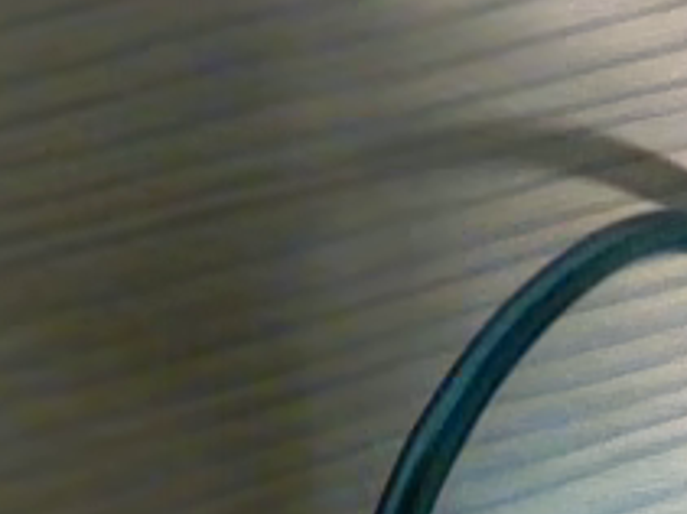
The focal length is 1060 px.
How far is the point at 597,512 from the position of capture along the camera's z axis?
12.2cm

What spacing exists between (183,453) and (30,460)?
0.052 ft

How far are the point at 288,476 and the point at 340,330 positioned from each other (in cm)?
1.7

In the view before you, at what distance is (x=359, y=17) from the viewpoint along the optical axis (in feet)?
0.388

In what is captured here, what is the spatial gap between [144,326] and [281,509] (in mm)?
25

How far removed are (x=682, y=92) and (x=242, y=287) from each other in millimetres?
57

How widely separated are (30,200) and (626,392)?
70mm

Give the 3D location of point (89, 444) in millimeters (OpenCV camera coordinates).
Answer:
(-27, 20, 112)

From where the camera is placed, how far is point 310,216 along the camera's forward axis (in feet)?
0.383

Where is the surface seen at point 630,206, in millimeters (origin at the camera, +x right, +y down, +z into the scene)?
(34, -6, 124)

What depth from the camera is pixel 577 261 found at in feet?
0.397

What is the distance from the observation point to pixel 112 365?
113mm

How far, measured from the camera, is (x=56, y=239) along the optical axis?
0.112 meters

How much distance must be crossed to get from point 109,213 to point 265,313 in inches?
0.78

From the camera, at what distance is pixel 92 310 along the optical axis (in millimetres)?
112

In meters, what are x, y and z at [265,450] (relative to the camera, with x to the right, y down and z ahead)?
(-0.008, 0.021, 0.115)

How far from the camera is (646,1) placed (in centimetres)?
12.5

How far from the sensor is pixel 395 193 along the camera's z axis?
11.8 centimetres
